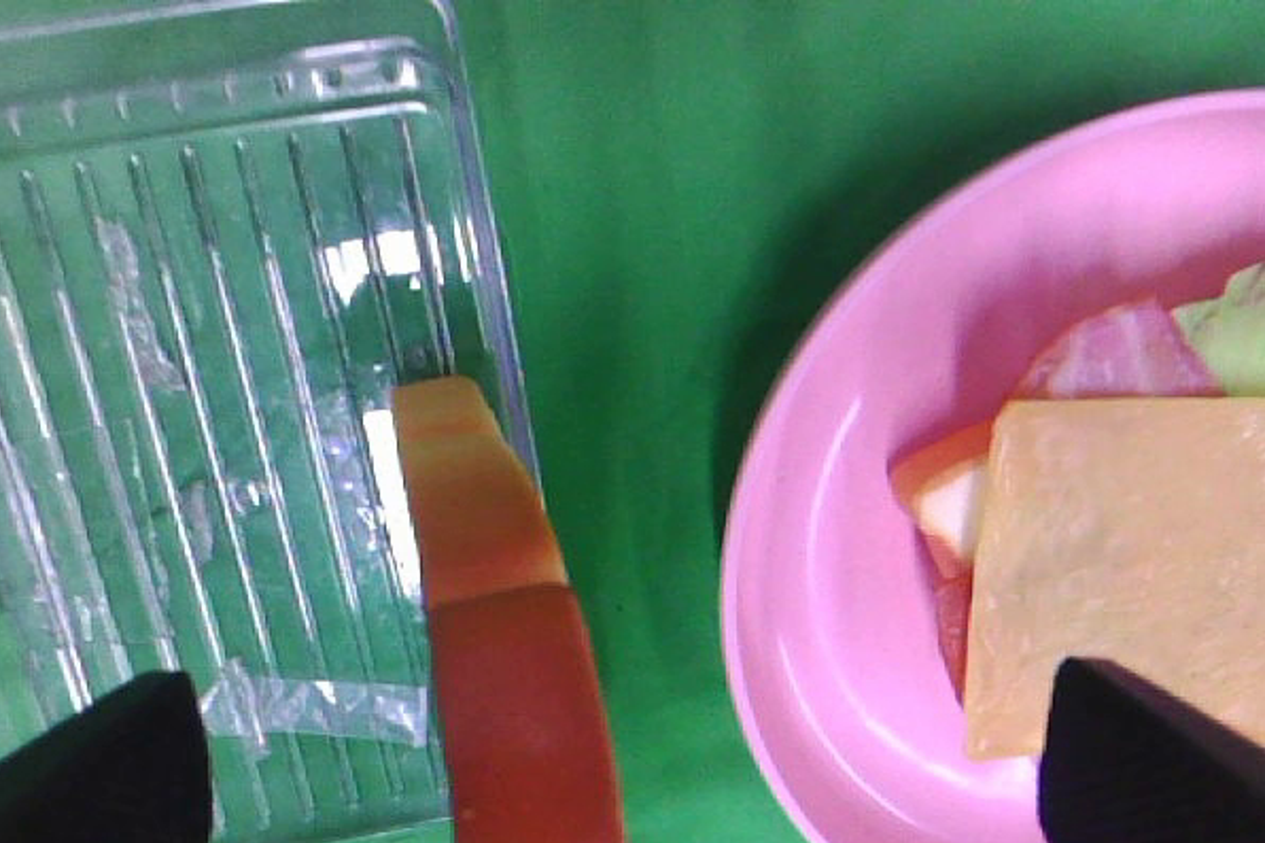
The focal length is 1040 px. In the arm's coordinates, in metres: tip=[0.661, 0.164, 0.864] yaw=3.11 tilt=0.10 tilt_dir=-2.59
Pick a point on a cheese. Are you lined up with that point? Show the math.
Cheese: pixel (1136, 582)
Where the gripper would land: (623, 738)
Gap right in the picture ~ 0.121 m
Gap up in the picture ~ -0.023 m (measured in the arm's xy plane; from this camera angle, the point appears above the landing spot)
Picture right, in the arm's axes = (cos(yaw), sin(yaw)) = (cos(3.11), sin(3.11)) = (-1.000, 0.032)
Picture up, in the arm's axes = (-sin(yaw), cos(yaw)) = (-0.032, -1.000)
Move = gap right * picture right + gap up * picture up = 0.121 * (-1.000, 0.032) + (-0.023) * (-0.032, -1.000) = (-0.120, 0.027) m
Target = tip + move = (0.661, 0.164) + (-0.120, 0.027) = (0.541, 0.191) m
Distance to move = sqrt((-0.120)**2 + 0.027**2) = 0.123 m
Lined up (within 0.02 m)? 0.123 >= 0.02, so no
